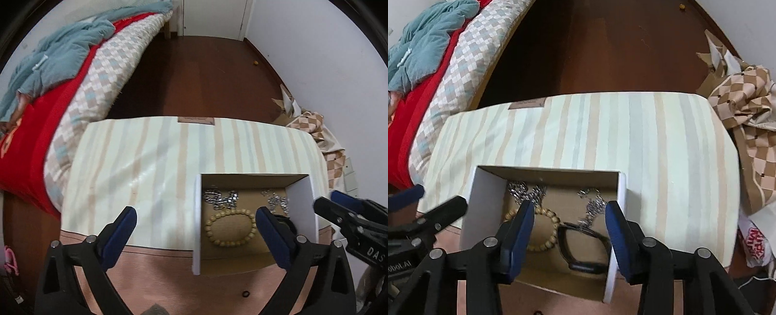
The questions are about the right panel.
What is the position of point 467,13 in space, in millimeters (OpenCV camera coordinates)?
(-465, -611, 521)

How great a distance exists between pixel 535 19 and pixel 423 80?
126.7cm

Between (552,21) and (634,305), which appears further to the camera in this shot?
(552,21)

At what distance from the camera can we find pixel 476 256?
0.208ft

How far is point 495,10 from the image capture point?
0.56 meters

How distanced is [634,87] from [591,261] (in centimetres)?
77.0

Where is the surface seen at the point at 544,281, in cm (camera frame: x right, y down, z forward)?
(-3.6, 12.7, 16.2)

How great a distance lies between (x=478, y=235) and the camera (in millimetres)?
200

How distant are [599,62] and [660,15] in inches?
25.69

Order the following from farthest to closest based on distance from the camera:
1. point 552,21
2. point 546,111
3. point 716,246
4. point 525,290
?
point 552,21, point 546,111, point 525,290, point 716,246

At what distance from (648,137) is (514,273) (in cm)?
21.8

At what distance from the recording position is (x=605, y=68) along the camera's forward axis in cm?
87.5

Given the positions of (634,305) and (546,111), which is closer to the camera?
(634,305)

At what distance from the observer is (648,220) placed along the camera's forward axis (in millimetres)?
202

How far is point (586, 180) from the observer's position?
0.20 metres

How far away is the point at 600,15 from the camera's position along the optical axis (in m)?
1.08

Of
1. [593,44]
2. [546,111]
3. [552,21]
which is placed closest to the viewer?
[546,111]

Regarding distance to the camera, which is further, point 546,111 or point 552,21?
point 552,21

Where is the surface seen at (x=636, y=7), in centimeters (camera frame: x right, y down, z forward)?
(42.3, -110.3, 104.1)

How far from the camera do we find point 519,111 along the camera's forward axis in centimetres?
30.9

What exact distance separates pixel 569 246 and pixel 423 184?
37.1 cm

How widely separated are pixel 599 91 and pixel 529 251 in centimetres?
76.0

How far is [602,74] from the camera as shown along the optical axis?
2.844ft
